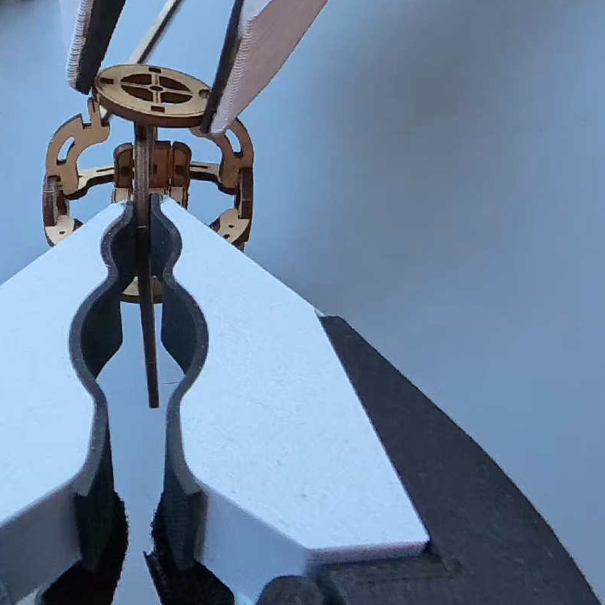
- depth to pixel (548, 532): 3.0 in
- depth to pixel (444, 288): 7.9 in
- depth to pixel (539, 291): 7.7 in
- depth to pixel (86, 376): 3.3 in
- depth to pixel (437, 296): 7.9 in
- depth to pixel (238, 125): 5.8 in
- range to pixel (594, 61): 8.6 in
